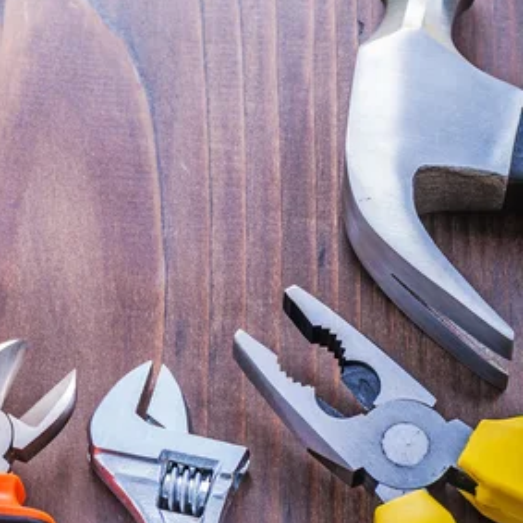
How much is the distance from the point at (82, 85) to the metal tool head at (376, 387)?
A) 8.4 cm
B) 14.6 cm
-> B) 14.6 cm
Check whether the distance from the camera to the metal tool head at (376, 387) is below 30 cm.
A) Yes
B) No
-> B) No
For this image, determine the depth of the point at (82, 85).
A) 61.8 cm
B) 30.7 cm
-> A) 61.8 cm
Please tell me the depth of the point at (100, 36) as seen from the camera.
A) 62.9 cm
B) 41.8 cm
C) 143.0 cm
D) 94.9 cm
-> A) 62.9 cm
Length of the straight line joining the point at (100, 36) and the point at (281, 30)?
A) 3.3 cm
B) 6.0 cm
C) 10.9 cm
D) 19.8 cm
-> B) 6.0 cm
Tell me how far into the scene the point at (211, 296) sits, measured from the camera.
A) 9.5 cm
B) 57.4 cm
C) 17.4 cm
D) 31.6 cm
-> B) 57.4 cm
